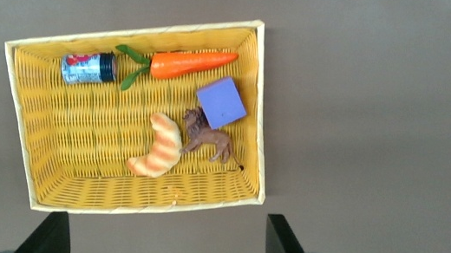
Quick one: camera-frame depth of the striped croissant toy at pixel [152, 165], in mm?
562 mm.
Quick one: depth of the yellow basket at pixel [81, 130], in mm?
585 mm.
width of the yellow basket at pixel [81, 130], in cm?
38.2 cm.
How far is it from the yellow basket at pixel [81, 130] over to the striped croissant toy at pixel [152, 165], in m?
0.141 m.
